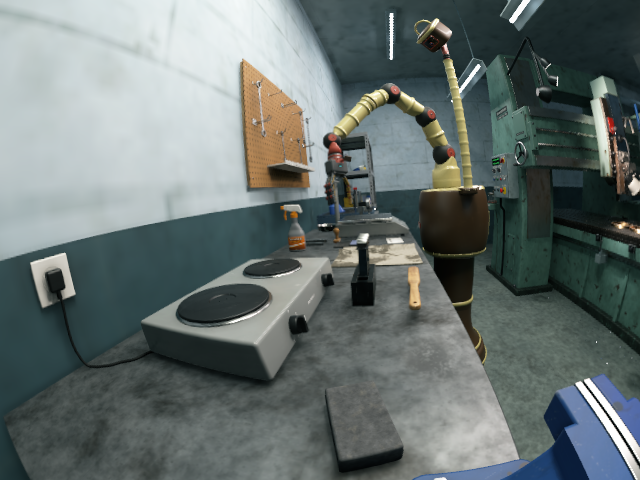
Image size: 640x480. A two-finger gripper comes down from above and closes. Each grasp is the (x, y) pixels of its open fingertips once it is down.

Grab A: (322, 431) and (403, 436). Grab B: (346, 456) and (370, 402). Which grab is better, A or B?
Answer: A

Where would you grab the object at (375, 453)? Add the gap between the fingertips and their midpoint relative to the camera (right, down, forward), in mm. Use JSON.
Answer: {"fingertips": [[321, 434], [395, 419]], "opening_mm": 84, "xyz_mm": [44, 206, 228]}

